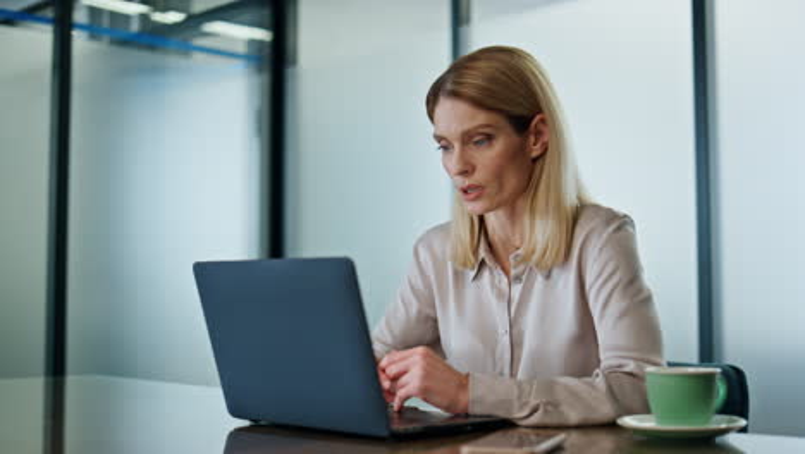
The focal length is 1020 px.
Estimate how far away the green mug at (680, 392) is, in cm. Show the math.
Endpoints: (646, 396), (725, 396)
Actual span ≈ 9.1 cm
Span in pixels = 725 - 646 = 79 px
Depth = focal length · actual span / span in pixels = 1020 · 9.1 / 79 = 117.5 cm
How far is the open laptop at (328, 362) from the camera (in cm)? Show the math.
Endpoints: (233, 417), (503, 418)
Actual span ≈ 34.2 cm
Span in pixels = √((503 - 233)² + (418 - 417)²) = 270 px
Depth = focal length · actual span / span in pixels = 1020 · 34.2 / 270 = 129.2 cm
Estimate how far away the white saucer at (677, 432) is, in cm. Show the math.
Endpoints: (618, 425), (747, 425)
Actual span ≈ 14.8 cm
Span in pixels = 747 - 618 = 129 px
Depth = focal length · actual span / span in pixels = 1020 · 14.8 / 129 = 117.0 cm
